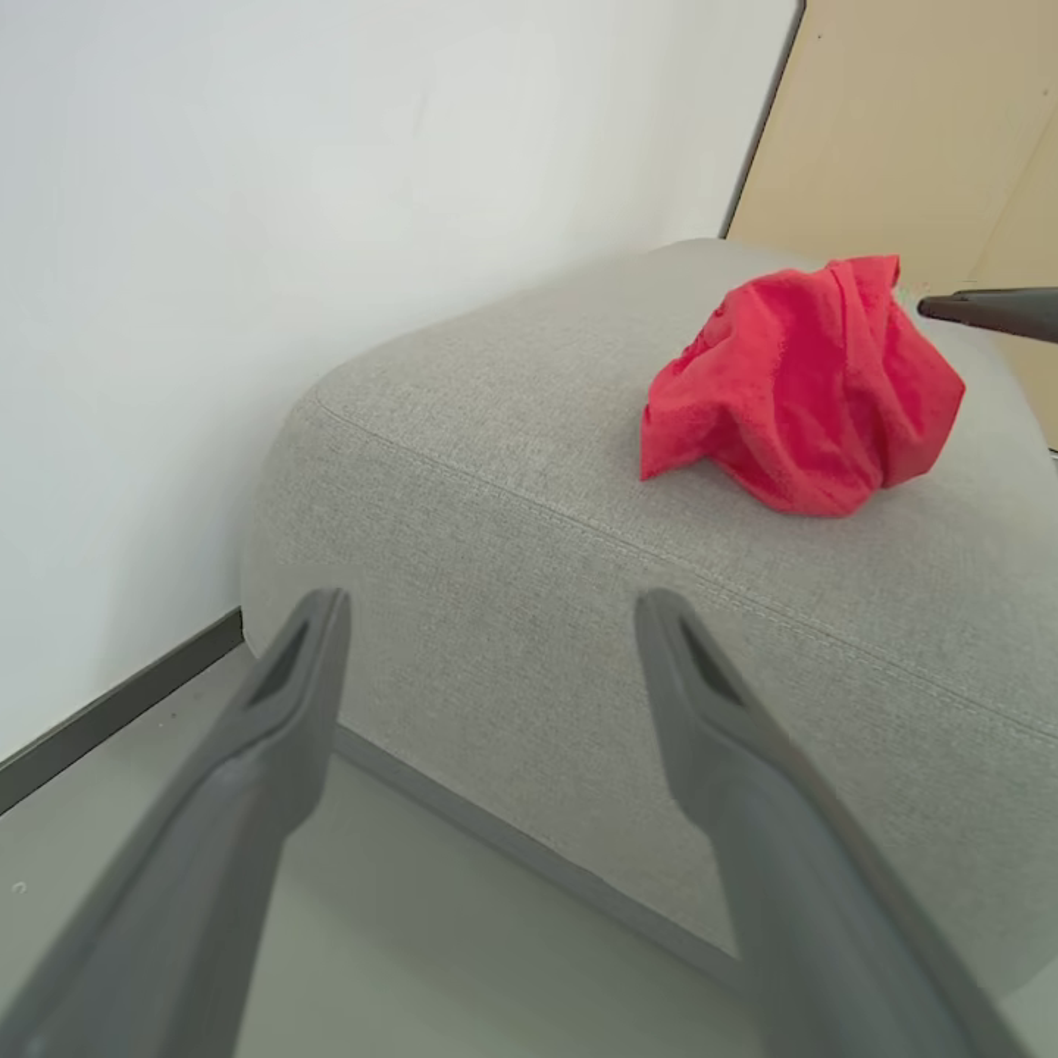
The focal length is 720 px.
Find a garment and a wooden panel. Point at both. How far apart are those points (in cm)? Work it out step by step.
Garment: pixel (803, 388), depth ≈ 36.3 cm
Wooden panel: pixel (963, 118), depth ≈ 157.0 cm
Difference across the image ≈ 127.0 cm
Depth difference = 157.0 - 36.3 = 120.7 cm
Distance = √(difference across the image² + depth difference²) = √(127.0² + 120.7²) = 175.2 cm
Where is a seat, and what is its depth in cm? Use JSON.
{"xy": [595, 587], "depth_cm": 38.3}
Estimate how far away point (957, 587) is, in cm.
37.4
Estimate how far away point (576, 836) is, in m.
0.44
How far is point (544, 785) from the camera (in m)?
0.43
